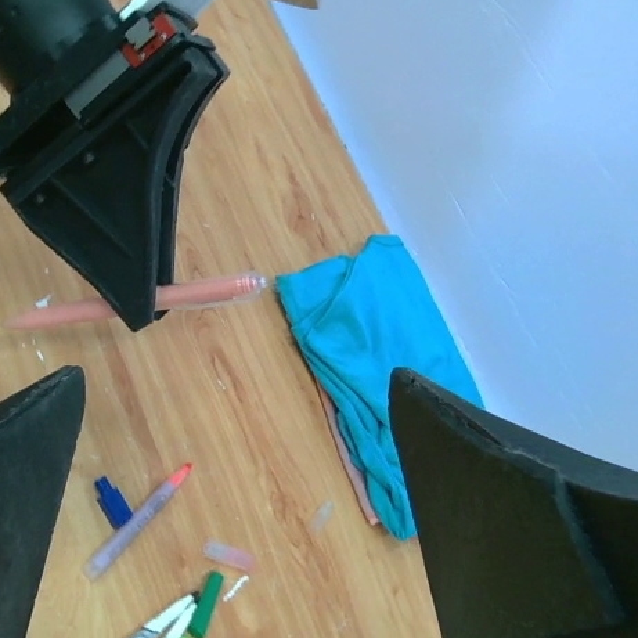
**If y coordinates were measured upward from the bottom edge of the photo, which of the dark green cap near (202, 617) or the blue cap near (112, 503) would have the smaller y? Answer in JSON.**
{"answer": "the dark green cap"}

**In a per-half count of items, which half's total, left or right, does the blue cap near (112, 503) not add to? Answer in JSON.**
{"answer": "right"}

**Which side edge of the frame is the blue cap near (112, 503) farthest from: left or right? Answer in JSON.**
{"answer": "right"}

**If this image were a map with north pointing down, which of the dark green cap near (202, 617) or the blue cap near (112, 503) would lie further north? Answer in JSON.**
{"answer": "the dark green cap"}

